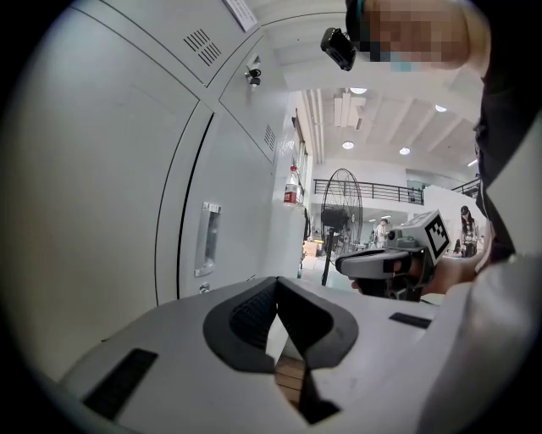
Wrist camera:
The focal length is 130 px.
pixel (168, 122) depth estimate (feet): 0.4
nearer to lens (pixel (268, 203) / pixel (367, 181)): pixel (268, 203)
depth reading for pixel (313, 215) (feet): 16.0
